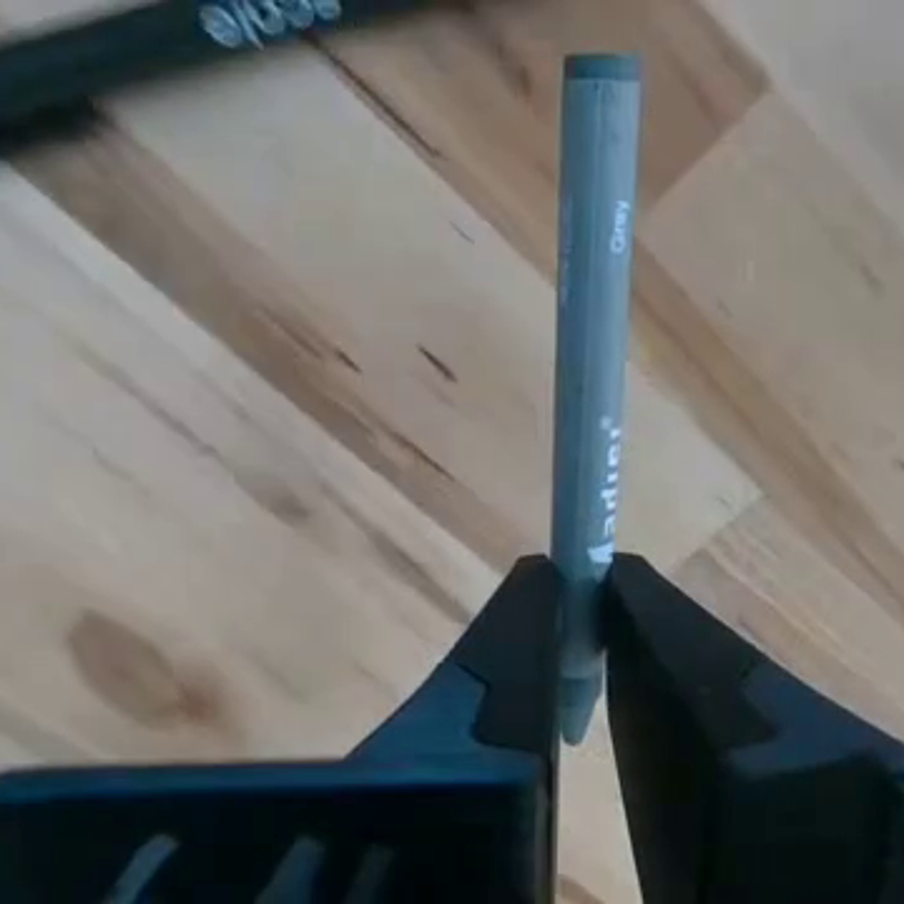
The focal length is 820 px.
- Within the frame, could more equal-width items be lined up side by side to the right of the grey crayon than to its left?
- No
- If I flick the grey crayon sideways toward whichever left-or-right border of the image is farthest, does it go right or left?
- Left
